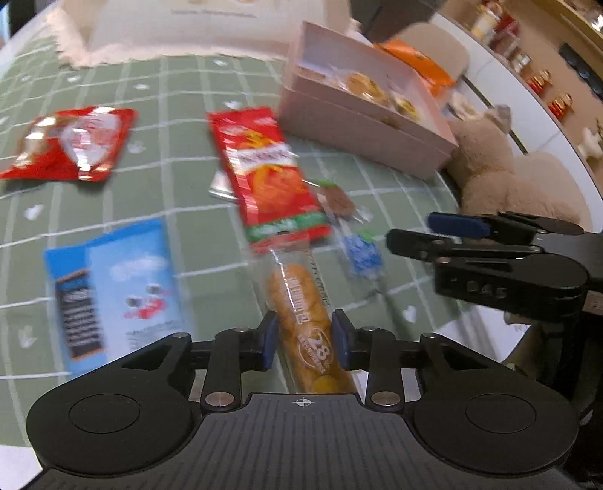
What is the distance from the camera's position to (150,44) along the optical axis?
10.37 inches

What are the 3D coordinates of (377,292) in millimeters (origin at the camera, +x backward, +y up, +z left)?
(-226, -36, -62)

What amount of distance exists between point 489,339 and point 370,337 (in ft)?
0.813

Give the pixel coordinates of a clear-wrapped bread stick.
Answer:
(302,302)

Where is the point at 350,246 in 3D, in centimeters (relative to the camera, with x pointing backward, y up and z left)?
(-23.3, 0.2, -4.0)

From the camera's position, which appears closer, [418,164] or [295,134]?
[295,134]

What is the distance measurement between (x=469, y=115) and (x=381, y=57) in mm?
160

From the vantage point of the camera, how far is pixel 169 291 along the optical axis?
158mm

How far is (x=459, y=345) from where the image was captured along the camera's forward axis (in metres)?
0.082

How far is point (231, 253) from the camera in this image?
196 millimetres

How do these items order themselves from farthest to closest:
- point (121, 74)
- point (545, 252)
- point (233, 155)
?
point (121, 74) > point (233, 155) > point (545, 252)

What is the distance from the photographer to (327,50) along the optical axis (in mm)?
342

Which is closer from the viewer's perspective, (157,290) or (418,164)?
(157,290)

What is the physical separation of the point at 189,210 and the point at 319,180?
0.400 ft

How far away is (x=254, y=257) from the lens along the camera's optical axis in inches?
7.87

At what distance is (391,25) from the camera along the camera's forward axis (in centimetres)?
119.5

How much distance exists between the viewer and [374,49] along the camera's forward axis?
33.7 centimetres

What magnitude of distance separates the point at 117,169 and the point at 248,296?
0.495 ft
